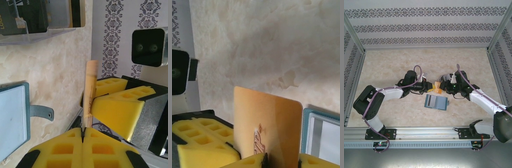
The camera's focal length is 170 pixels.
[request] Which way is the card near (268, 121) from the fingertips, left or right, and how far?
[reply] 0.7 cm left
[request] How much lateral travel brings the tool tip in line with the wallet near (337, 143)?
A) 6.5 cm left B) 6.5 cm right
[reply] B
